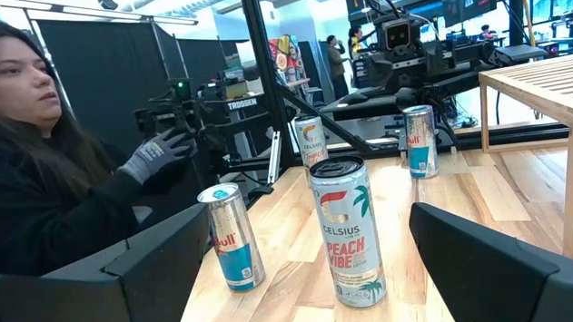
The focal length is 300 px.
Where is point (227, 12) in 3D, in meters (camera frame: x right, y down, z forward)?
(-0.958, -2.414, 4.764)

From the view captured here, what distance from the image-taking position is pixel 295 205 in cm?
59.5

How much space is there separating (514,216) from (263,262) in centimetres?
35.6

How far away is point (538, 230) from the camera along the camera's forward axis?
363 mm

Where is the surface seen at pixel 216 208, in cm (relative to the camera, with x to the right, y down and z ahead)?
(-8.2, 5.6, 34.6)

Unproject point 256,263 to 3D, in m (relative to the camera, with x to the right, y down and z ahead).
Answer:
(-0.040, 0.136, 0.390)

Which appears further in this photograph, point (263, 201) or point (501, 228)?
point (263, 201)

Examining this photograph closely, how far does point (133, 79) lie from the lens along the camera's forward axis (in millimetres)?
2295

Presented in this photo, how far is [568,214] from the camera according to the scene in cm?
29.0

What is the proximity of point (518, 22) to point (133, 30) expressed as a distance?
2.530 metres

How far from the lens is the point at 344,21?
459.0 centimetres

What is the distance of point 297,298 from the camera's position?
1.148 feet

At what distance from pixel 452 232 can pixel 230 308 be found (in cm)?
34.0

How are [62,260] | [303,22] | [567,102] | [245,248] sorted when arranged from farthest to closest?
[303,22] > [62,260] > [245,248] > [567,102]

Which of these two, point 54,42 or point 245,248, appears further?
point 54,42

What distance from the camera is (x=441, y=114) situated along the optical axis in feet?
2.079

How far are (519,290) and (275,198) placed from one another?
599mm

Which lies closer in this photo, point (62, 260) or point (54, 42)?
point (62, 260)

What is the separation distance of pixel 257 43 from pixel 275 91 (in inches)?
4.89

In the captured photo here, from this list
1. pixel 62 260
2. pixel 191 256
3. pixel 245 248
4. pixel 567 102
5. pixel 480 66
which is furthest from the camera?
pixel 480 66

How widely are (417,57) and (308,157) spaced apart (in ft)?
0.928

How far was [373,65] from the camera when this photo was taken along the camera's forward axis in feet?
1.803

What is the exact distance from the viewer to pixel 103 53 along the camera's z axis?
6.948 feet
